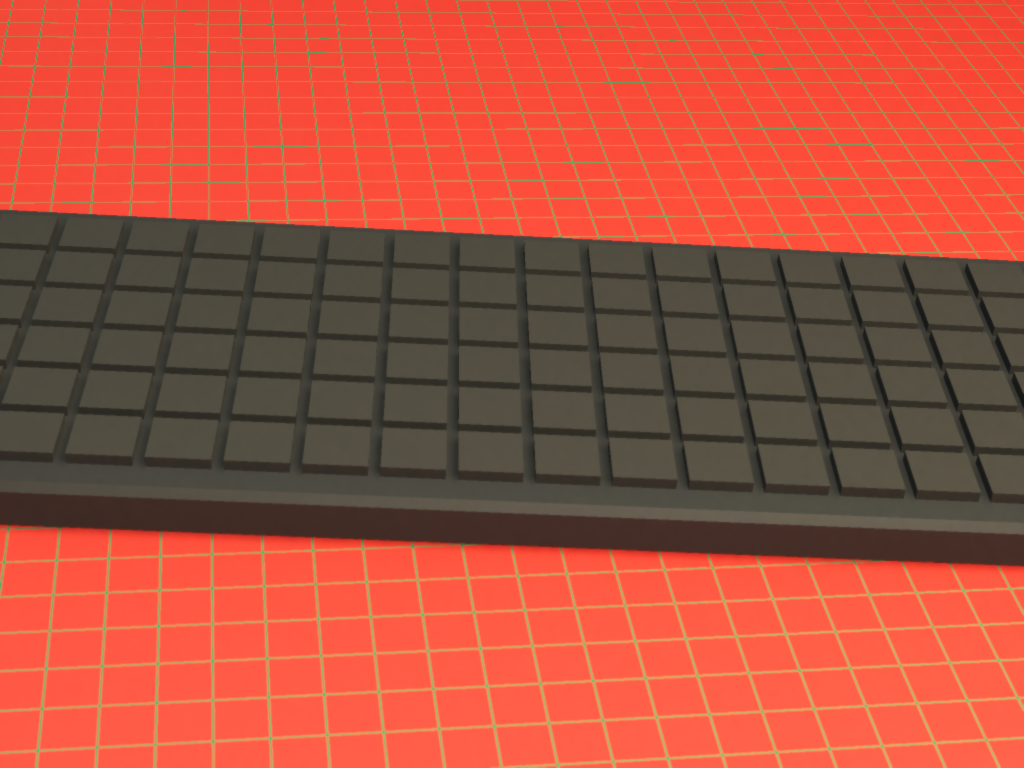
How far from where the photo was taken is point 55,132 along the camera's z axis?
0.597 meters

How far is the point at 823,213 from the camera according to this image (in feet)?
1.934

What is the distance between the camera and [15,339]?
0.472 m

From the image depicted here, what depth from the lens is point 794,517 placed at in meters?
0.438

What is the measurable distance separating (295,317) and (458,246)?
0.211ft

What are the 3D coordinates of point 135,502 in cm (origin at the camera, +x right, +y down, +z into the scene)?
(-9.0, 2.8, 42.9)

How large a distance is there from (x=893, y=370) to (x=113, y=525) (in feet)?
0.690

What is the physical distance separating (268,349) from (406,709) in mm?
120

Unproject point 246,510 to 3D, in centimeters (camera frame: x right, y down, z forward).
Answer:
(-6.4, 3.0, 43.1)

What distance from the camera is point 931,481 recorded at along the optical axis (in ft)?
1.467

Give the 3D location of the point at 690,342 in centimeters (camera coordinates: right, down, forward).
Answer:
(4.9, -1.1, 49.1)

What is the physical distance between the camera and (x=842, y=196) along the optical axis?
60.0 cm

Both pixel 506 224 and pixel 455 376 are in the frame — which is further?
pixel 506 224

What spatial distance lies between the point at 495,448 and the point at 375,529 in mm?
36

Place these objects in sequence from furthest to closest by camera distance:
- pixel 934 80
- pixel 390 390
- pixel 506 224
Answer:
pixel 934 80 → pixel 506 224 → pixel 390 390

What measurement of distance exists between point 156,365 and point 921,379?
20.4 cm

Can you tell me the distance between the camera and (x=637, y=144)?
62.0 centimetres

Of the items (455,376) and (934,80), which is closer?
(455,376)

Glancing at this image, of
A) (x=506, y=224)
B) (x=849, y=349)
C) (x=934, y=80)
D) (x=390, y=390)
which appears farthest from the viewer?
(x=934, y=80)

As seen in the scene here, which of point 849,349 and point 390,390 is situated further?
point 849,349

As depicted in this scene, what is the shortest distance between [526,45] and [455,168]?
0.103 m

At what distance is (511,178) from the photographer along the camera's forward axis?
23.38 inches

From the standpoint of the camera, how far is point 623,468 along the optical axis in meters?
0.443
